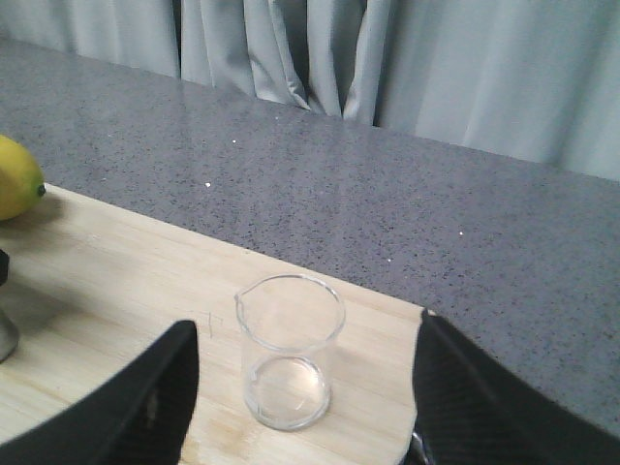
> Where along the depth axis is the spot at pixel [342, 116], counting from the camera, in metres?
approx. 0.612 metres
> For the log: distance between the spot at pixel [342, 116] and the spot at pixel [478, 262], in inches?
approx. 11.8 inches
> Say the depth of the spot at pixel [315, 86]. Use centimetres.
approx. 60.7 centimetres
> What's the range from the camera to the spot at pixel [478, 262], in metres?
approx. 0.383 metres
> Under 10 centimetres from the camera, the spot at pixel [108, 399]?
yes
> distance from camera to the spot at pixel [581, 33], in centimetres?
approx. 47.7 centimetres
